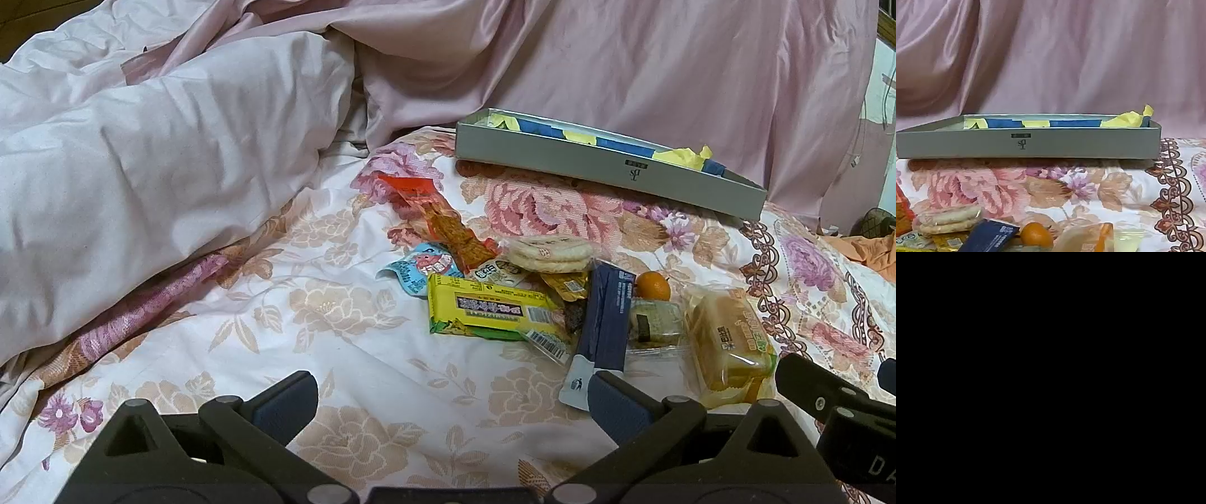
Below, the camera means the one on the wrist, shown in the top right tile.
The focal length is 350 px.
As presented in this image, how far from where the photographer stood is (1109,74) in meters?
0.710

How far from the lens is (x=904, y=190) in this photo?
1.528 feet

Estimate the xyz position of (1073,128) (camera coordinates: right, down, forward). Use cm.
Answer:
(2.6, 0.3, 39.9)

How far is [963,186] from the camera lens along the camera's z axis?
447 mm

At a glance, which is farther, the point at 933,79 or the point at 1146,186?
the point at 933,79

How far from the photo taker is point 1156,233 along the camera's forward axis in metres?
0.361

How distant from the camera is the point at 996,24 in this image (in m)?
0.682

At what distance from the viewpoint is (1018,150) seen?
16.31 inches

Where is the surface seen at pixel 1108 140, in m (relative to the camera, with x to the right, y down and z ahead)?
(0.066, 0.016, 0.397)

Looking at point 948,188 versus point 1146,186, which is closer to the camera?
point 1146,186

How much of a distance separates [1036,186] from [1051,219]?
0.047m

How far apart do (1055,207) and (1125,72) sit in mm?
388

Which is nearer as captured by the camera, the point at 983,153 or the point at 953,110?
the point at 983,153

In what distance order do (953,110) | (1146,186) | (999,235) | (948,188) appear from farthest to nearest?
(953,110) > (948,188) > (1146,186) > (999,235)

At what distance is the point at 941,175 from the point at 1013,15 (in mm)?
432

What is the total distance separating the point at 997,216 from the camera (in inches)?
16.33

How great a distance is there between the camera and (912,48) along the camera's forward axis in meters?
0.573

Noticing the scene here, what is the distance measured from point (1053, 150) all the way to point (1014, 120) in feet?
0.879

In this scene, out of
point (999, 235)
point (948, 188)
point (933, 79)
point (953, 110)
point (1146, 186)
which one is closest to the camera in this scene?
point (999, 235)

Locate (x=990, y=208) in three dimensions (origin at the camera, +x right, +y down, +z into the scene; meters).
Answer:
(-0.078, 0.103, 0.428)

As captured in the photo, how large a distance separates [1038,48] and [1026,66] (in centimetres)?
4.7

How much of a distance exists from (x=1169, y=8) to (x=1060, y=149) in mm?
451

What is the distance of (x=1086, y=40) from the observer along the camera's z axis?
71.0cm
